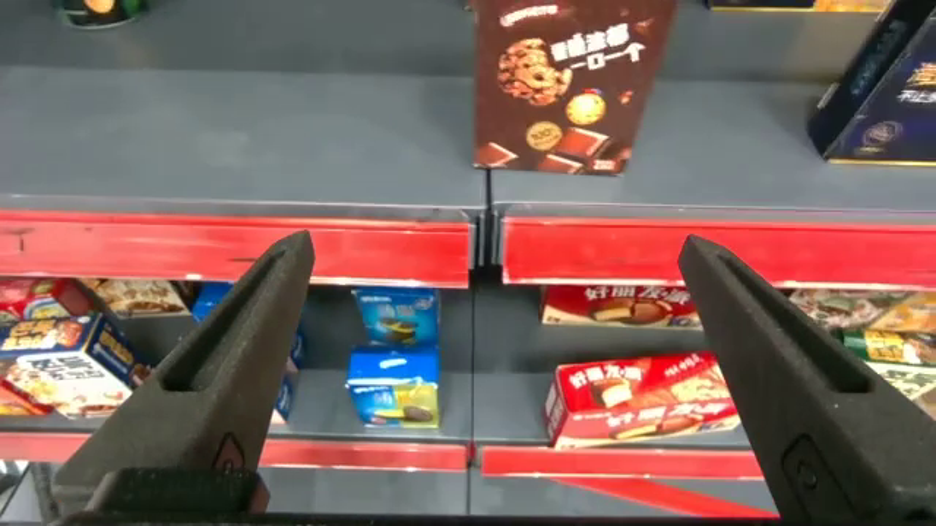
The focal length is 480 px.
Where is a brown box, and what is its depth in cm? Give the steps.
Location: (571, 51)
Endpoints: (477, 87), (650, 87)
Size in the image = 650 - 477 = 173 px
Actual size ≈ 9.1 cm
Depth = focal length · actual size / size in the image = 480 · 9.1 / 173 = 25.2 cm
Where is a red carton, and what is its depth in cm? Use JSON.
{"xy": [619, 401], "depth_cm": 50.3}
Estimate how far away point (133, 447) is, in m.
0.066
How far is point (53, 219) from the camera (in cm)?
27.2
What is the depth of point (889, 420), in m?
0.072
